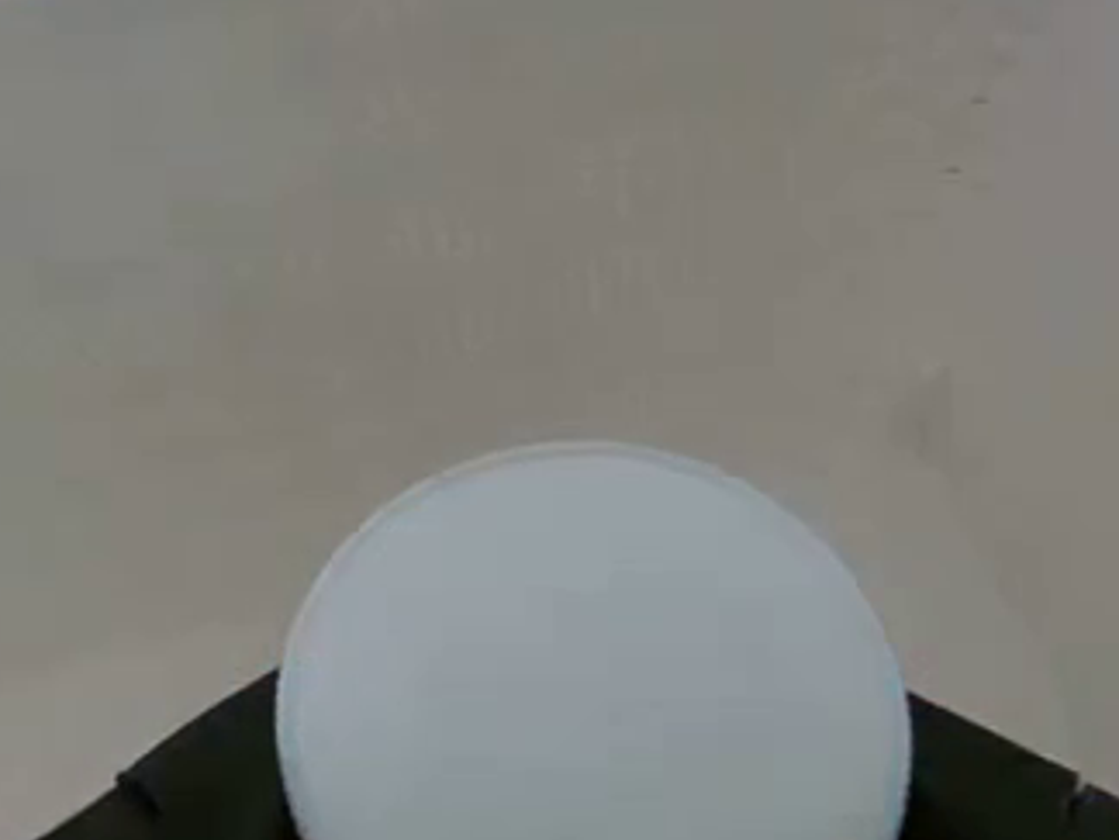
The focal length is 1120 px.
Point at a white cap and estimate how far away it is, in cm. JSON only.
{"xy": [599, 713], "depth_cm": 7.7}
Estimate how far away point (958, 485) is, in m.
0.238
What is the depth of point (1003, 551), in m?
0.235
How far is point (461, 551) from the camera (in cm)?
8.3
